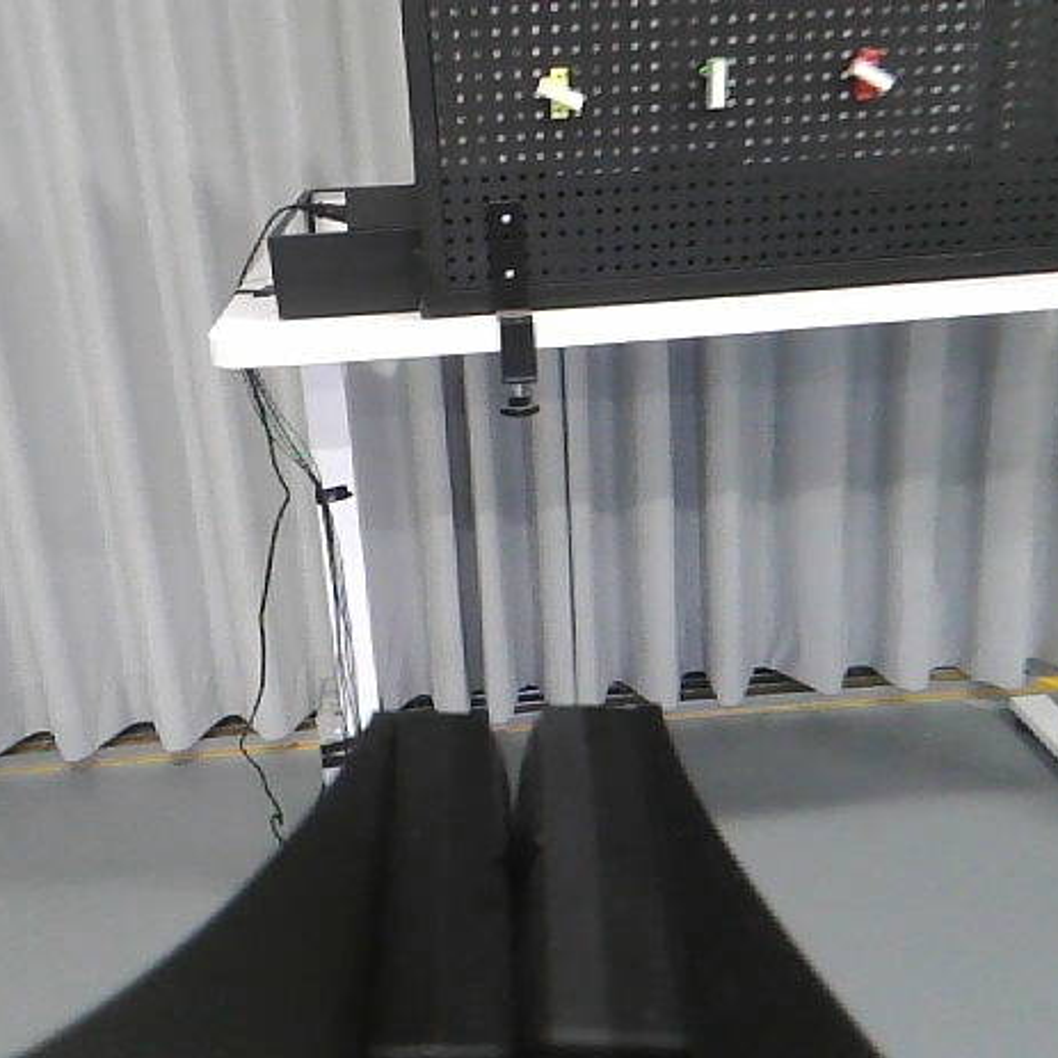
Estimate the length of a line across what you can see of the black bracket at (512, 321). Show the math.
Physical size ≈ 18.0 cm
Edges: (503, 203), (521, 417)
Apparent size = √((521 − 503)² + (417 − 203)²) = 215 px
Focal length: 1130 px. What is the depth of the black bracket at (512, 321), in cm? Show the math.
Depth = focal length × physical size / apparent size = 1130 × 18.0 / 215 = 94.6 cm
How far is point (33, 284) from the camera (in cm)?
163.8
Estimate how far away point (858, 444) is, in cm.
179.2
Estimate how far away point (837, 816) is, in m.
1.650
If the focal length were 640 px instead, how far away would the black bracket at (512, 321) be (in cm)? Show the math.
Depth = focal length × physical size / apparent size = 640 × 18.0 / 215 = 53.6 cm
